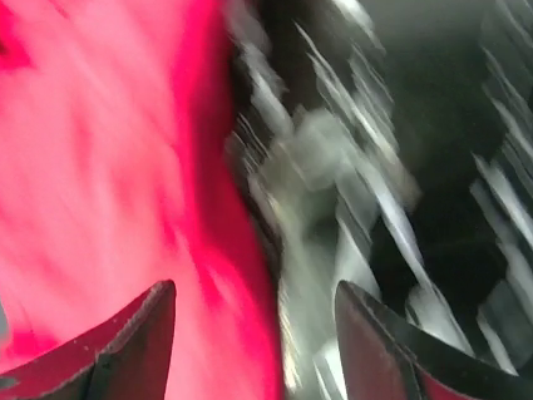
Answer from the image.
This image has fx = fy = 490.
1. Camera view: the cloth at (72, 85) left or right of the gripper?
Should be left.
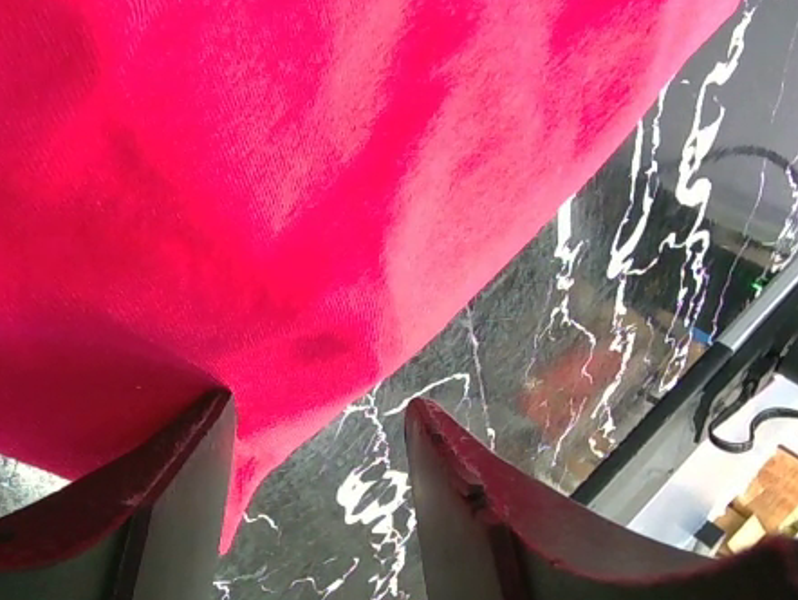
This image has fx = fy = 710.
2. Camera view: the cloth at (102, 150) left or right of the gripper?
Should be left.
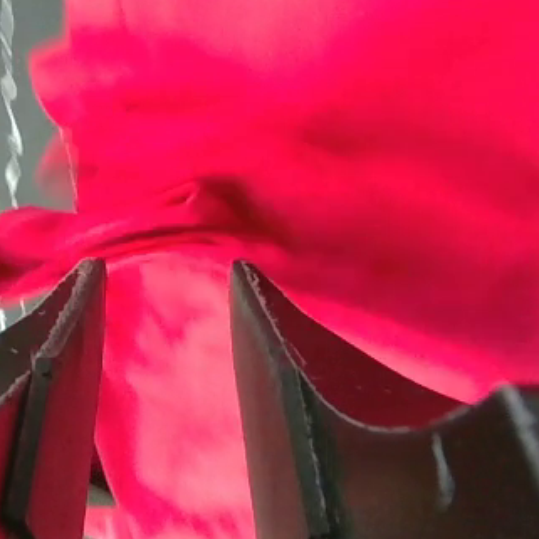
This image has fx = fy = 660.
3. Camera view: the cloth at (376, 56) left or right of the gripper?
Should be right.
